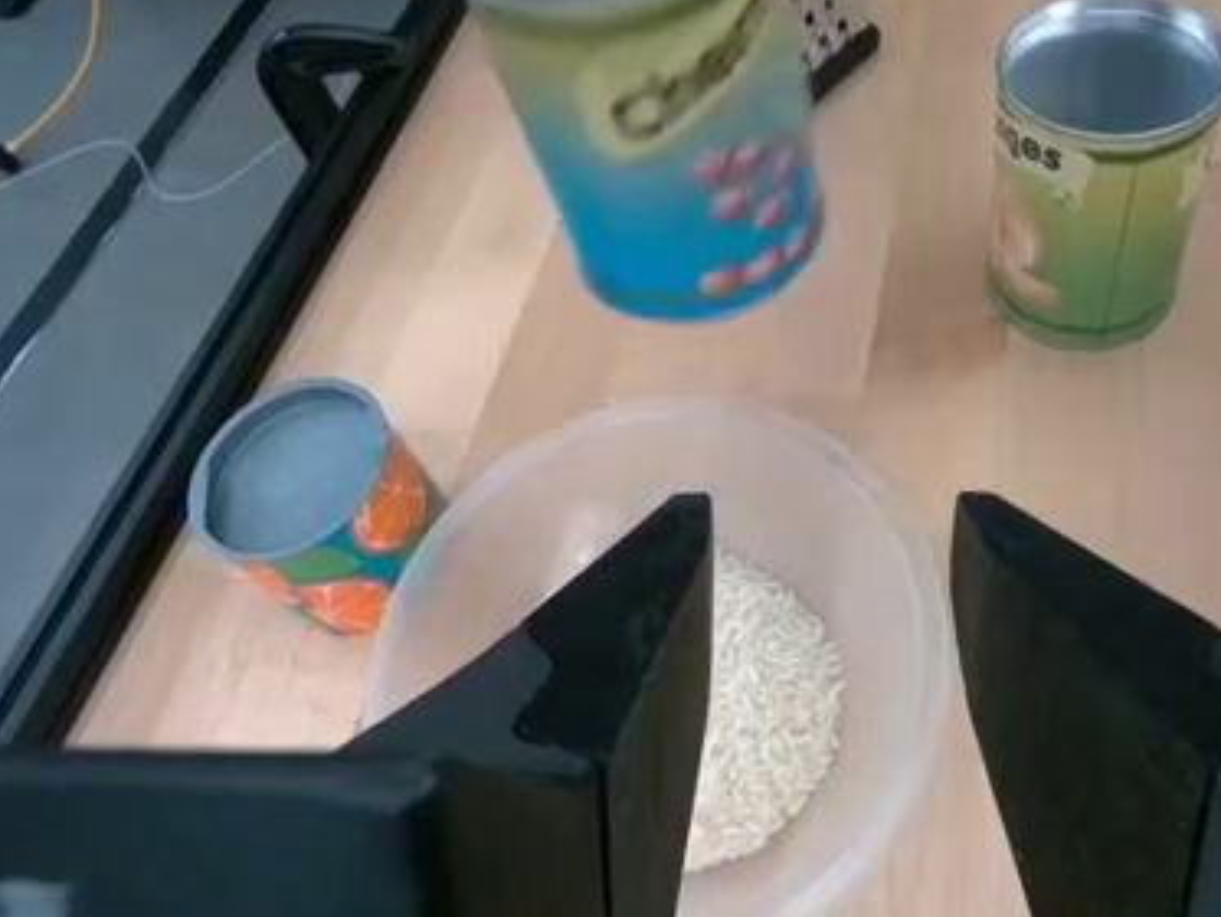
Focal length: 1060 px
1. Compared with the spot now at the image centre, does the green Orange can @ column 315, row 502 slip out of the picture later or earlier when the camera turns right?
A: earlier
B: later
A
2. If the camera panned right, would the green Orange can @ column 315, row 502's distance from the centre of the view grow?
A: yes
B: no
A
